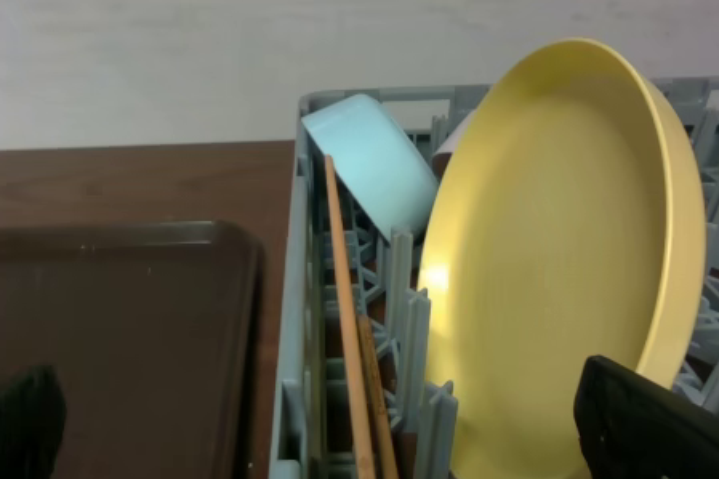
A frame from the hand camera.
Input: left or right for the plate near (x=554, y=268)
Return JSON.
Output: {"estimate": "right"}
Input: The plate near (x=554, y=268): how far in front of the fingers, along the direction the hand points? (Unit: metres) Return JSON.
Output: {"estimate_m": 0.120}
